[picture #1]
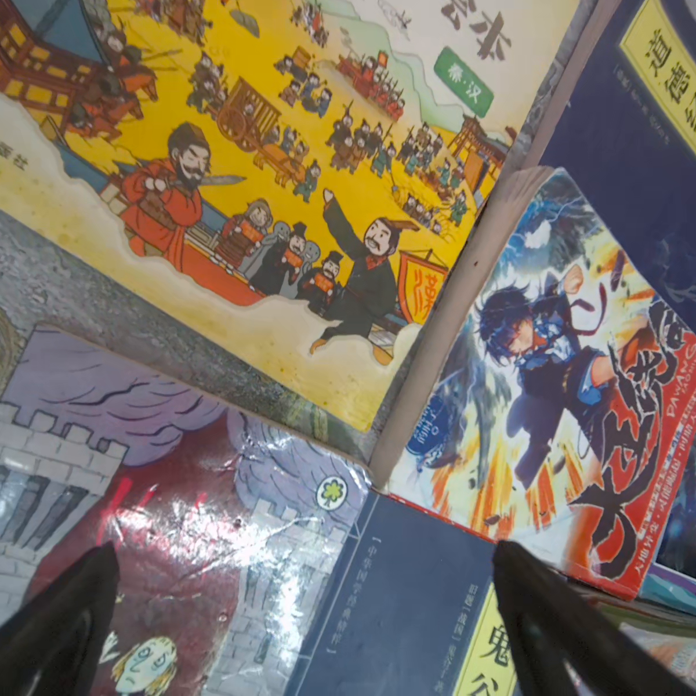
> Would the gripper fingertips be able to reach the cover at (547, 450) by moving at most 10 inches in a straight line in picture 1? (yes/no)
Yes
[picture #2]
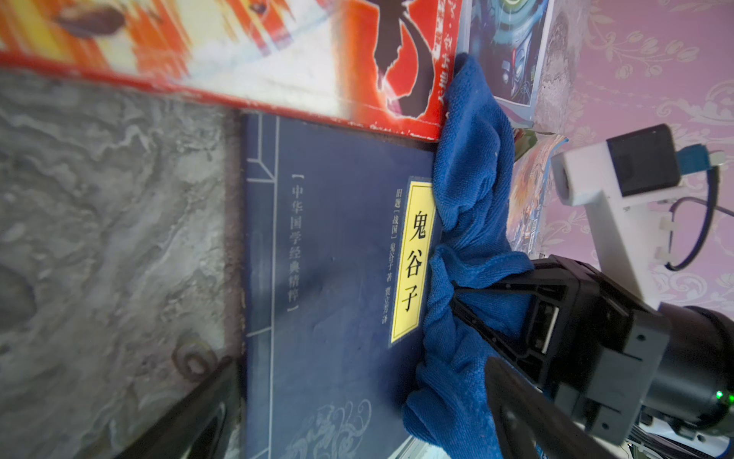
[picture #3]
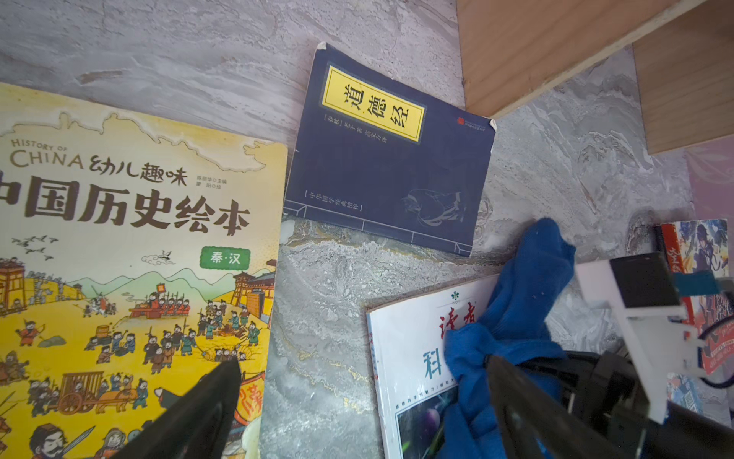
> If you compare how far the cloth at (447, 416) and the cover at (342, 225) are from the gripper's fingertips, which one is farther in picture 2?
cloth
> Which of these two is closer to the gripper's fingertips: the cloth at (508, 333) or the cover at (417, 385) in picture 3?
cover
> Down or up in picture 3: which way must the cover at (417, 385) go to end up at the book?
up
